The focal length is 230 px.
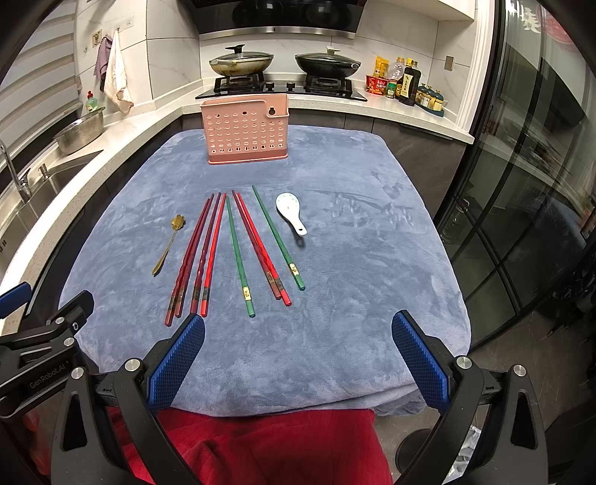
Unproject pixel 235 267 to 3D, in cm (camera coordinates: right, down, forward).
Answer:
(-8.7, 2.3, 30.6)

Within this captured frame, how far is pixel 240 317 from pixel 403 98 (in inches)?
50.20

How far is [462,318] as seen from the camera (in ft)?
0.864

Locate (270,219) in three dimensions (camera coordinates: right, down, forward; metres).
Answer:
(-0.047, -0.050, 0.366)

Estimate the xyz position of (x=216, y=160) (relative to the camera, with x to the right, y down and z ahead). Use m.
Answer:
(-0.190, -0.207, 0.476)

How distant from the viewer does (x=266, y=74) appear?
1072 millimetres

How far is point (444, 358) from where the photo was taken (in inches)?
2.68

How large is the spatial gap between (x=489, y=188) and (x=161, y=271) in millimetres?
1260

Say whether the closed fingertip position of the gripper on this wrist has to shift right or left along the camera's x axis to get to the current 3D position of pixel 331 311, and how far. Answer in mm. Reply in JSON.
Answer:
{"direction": "right", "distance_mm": 37}

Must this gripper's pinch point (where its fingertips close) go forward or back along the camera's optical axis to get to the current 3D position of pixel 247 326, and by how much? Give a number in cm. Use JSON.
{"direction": "forward", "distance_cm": 12.5}

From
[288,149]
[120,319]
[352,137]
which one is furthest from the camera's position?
[352,137]

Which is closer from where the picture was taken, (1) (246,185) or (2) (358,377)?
(2) (358,377)

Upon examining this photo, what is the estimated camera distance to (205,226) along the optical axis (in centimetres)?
35.4

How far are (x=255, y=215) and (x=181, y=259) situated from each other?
0.142 meters

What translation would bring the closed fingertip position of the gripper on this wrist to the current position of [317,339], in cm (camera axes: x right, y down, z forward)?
(1.9, 6.4, 11.9)

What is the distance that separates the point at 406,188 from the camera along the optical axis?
0.458 m

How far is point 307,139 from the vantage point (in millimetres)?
583

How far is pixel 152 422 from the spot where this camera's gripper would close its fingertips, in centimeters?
9.8

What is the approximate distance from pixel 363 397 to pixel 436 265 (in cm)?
23.3

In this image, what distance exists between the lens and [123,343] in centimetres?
21.9

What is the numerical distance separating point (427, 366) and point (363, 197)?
0.386 meters

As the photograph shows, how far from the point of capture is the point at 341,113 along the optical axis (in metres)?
0.787

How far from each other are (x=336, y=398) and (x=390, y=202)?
356 millimetres

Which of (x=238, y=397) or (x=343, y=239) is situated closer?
(x=238, y=397)

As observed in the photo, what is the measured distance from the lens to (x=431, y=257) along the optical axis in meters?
0.334

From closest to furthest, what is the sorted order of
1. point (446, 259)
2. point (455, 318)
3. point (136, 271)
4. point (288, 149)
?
point (455, 318) → point (136, 271) → point (446, 259) → point (288, 149)

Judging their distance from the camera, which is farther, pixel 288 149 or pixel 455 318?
pixel 288 149
